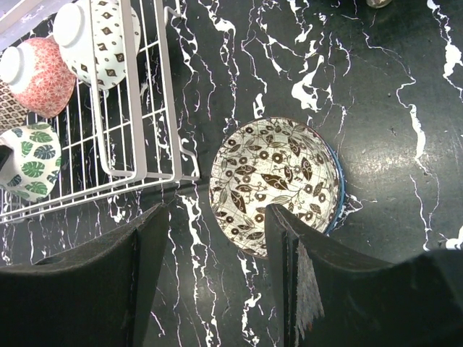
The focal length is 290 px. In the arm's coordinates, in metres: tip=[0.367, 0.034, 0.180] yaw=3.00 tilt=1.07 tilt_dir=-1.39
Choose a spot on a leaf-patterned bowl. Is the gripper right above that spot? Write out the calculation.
Leaf-patterned bowl: at (275, 185)
Spot straight below the gripper: (299, 206)
Error right in the image ~ -0.016 m
Error up in the image ~ 0.021 m
Image right, in the arm's axes = (cos(yaw), sin(yaw)) = (cos(3.00), sin(3.00)) = (-0.990, 0.141)
Image up, in the arm's axes = (-sin(yaw), cos(yaw)) = (-0.141, -0.990)
Move = error right * image right + error up * image up = -0.016 * (-0.990, 0.141) + 0.021 * (-0.141, -0.990) = (0.013, -0.023) m
Goal = tip + move = (0.367, 0.034) + (0.013, -0.023) = (0.380, 0.011) m
Distance to move = sqrt(0.013**2 + (-0.023)**2) = 0.026 m
Lined up (within 0.02 m)? 0.026 >= 0.02, so no
